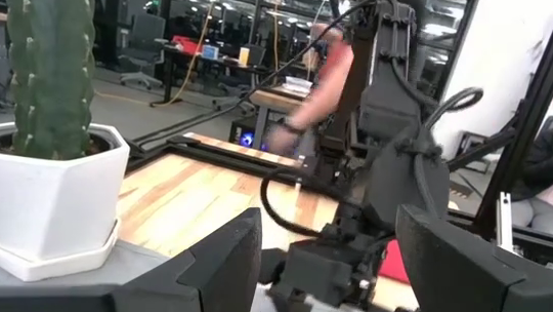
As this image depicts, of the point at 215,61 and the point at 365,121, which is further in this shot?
the point at 215,61

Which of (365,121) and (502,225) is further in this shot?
(502,225)

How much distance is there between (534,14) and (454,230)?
510.2cm

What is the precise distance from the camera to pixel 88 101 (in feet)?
1.181

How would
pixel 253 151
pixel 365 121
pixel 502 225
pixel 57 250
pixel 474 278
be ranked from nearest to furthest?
pixel 474 278
pixel 365 121
pixel 57 250
pixel 502 225
pixel 253 151

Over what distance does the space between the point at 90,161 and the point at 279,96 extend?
180.0 cm

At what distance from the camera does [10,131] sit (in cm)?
36.9

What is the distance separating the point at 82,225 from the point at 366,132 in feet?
1.005

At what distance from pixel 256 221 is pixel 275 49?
4.545 meters

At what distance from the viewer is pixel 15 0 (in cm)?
30.5

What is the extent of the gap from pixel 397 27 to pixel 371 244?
213 mm

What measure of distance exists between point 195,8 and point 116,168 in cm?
504.3

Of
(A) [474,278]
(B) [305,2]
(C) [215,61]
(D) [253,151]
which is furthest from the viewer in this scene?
(B) [305,2]

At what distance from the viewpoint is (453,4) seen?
4533 millimetres

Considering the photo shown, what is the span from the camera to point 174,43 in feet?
14.147

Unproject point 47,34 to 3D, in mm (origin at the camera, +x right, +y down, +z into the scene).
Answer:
(-207, -110, 315)

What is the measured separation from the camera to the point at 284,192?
0.710 m

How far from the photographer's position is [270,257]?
31.8cm

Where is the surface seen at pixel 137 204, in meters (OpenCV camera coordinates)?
(-0.220, 0.078, 0.540)

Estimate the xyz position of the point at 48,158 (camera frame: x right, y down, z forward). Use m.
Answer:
(-0.229, 0.003, 0.346)

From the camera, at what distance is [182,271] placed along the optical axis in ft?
0.212

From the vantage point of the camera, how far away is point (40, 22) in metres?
0.310

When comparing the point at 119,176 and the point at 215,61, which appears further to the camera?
the point at 215,61
